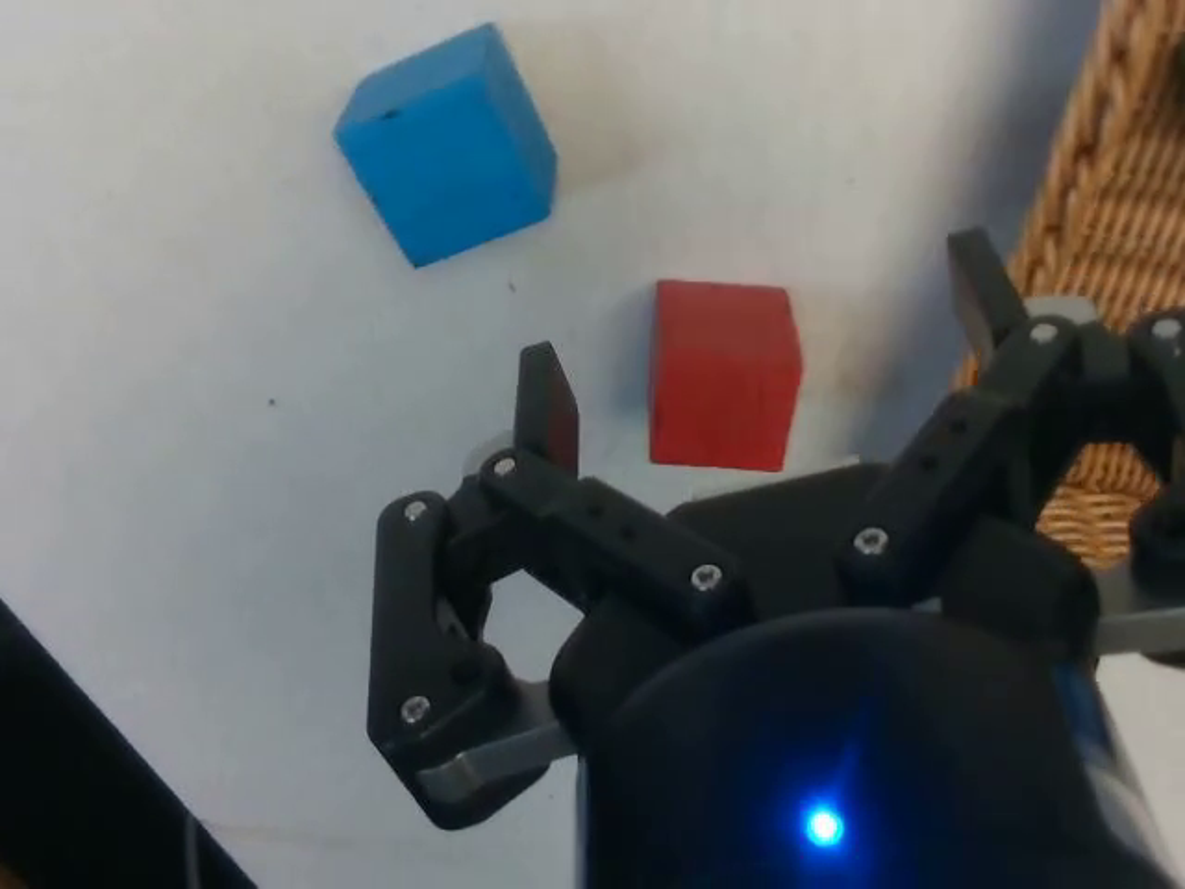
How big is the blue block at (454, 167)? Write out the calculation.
Actual size ≈ 6.5 cm
Opposite edges: (406, 57), (487, 240)
Size in the image = √((487 - 406)² + (240 - 57)²) = 200 px
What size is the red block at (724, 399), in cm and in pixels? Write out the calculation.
Actual size ≈ 6.8 cm
Opposite edges: (720, 468), (732, 283)
Size in the image = √((732 - 720)² + (468 - 283)²) = 185 px
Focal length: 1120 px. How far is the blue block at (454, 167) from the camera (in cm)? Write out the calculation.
Distance = focal length · actual size / size in the image = 1120 · 6.5 / 200 = 36.4 cm
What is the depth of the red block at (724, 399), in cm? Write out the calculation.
Distance = focal length · actual size / size in the image = 1120 · 6.8 / 185 = 41.2 cm
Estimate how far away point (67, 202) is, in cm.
40.5
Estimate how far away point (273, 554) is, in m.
0.509
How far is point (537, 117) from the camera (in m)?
0.377
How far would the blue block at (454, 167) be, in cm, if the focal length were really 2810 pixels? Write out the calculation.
Distance = focal length · actual size / size in the image = 2810 · 6.5 / 200 = 91.3 cm
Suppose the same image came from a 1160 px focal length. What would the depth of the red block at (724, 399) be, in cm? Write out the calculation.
Distance = focal length · actual size / size in the image = 1160 · 6.8 / 185 = 42.6 cm
